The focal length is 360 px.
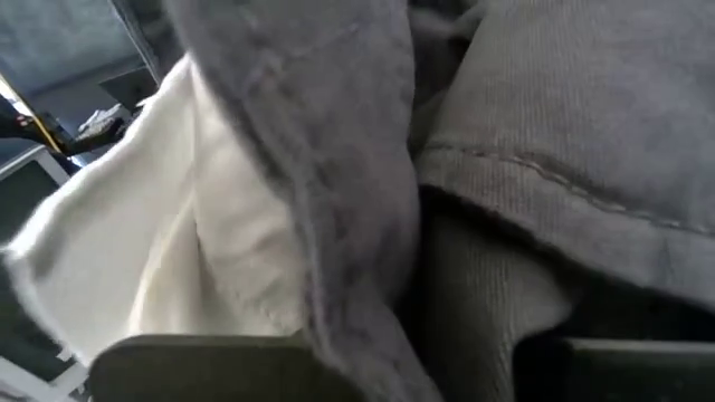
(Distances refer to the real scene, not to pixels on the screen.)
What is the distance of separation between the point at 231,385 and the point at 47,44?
3936 mm

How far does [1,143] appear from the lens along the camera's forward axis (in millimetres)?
1010

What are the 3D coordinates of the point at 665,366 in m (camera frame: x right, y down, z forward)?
(0.029, 0.015, 0.034)

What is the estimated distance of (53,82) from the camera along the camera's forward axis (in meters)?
3.042

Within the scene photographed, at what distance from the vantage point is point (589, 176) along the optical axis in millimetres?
67

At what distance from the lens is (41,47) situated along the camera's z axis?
2.847 meters

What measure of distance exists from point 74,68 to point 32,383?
284.4 cm

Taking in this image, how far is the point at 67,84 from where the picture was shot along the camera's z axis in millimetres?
3057

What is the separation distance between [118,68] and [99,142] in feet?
4.300

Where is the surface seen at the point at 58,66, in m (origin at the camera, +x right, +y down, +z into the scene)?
(-2.491, -1.143, 2.949)

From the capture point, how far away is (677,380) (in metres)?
0.034

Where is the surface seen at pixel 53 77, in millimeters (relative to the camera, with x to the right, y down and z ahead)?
(-2590, -1073, 3011)

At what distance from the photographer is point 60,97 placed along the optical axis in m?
3.110

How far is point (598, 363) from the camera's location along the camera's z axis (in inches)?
1.37

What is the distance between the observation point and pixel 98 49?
2.839 metres

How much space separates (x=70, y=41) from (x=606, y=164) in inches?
150.01
